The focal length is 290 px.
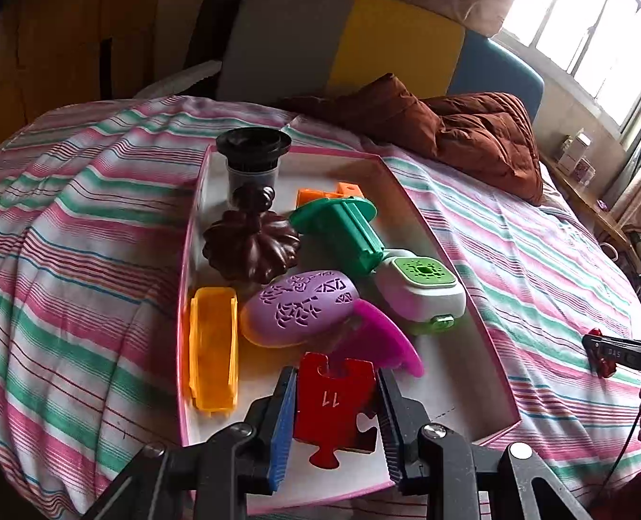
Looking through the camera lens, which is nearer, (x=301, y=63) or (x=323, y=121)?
(x=323, y=121)

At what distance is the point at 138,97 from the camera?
1.663 ft

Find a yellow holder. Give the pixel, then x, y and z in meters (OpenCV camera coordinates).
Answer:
(213, 346), at (-0.057, 0.044, 0.140)

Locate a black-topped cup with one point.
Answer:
[253,156]

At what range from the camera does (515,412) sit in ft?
0.435

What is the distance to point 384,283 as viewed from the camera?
18.0 cm

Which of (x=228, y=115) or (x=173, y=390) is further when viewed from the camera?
(x=228, y=115)

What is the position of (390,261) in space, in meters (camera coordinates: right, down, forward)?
(0.044, 0.000, 0.184)

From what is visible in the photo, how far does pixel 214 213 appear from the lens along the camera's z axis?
236 mm

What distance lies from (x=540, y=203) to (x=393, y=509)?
0.678m

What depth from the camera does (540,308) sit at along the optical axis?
0.877 feet

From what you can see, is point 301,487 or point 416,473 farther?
point 301,487

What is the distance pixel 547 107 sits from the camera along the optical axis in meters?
0.933

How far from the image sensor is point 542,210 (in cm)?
51.7

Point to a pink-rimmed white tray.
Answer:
(464, 378)

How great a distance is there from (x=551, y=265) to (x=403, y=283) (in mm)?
357

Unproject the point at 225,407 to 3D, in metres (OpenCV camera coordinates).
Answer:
(-0.049, 0.072, 0.128)

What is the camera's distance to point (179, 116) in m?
0.370

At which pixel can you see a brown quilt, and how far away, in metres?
(471, 133), 0.434 metres

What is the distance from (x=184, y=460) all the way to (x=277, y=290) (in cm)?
11.1

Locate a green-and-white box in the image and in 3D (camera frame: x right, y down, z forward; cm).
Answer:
(421,289), at (5.8, 1.6, 16.0)

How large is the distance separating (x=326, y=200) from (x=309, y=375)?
144 mm
